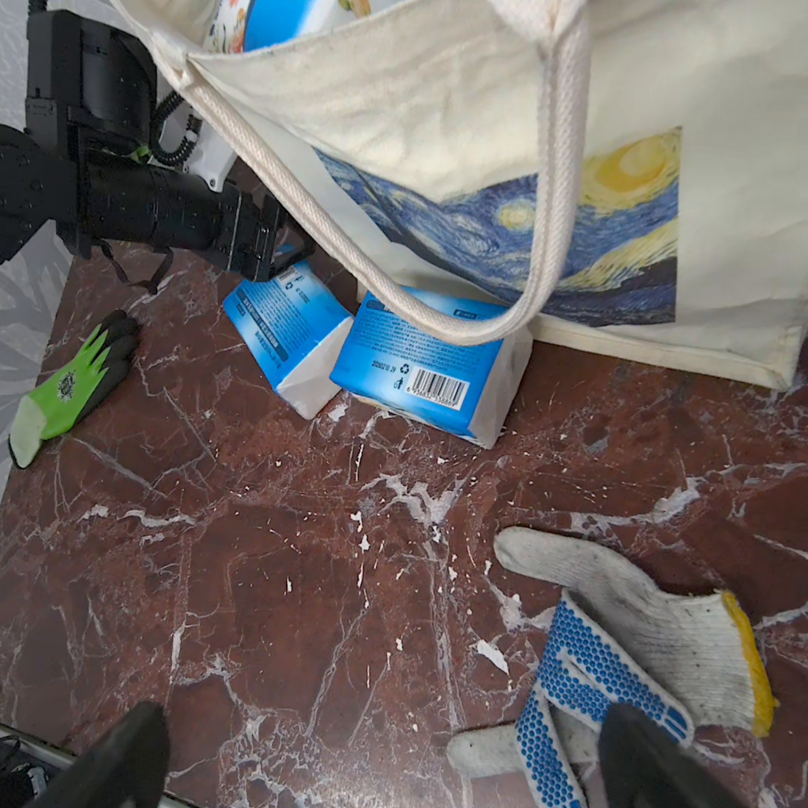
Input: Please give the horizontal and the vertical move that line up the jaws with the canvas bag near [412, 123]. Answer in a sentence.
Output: In the plane normal to the approach direction, the tool must move to align with the canvas bag near [412, 123] by 12 mm to the right and 105 mm up.
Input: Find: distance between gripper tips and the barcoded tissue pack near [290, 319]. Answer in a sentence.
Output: Measured at the fingertips, my distance to the barcoded tissue pack near [290, 319] is 390 mm.
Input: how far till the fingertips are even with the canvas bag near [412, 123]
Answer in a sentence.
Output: Projected onto the approach axis, the distance from the fingertips to the canvas bag near [412, 123] comes to 169 mm.
